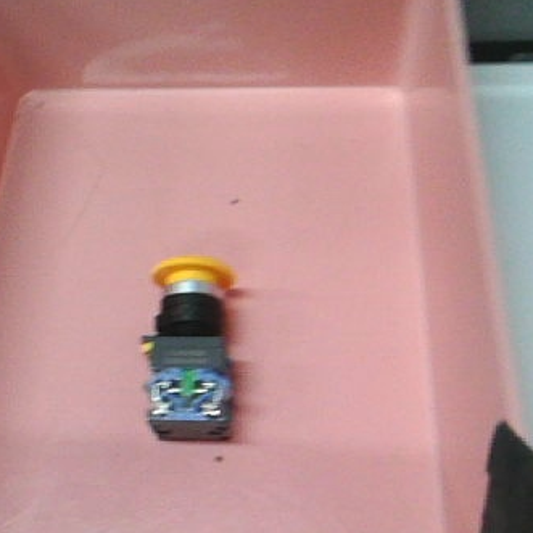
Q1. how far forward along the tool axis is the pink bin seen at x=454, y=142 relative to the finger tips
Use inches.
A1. 8.8

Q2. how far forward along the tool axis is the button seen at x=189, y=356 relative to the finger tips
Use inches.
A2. 8.0

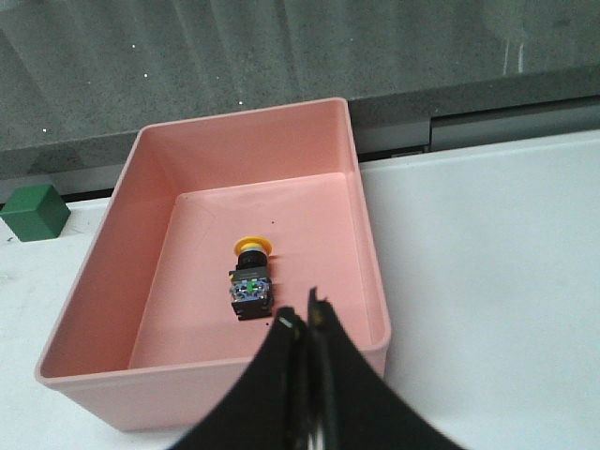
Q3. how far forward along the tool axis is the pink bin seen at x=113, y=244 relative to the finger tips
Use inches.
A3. 11.4

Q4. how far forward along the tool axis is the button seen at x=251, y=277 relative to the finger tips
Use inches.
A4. 11.2

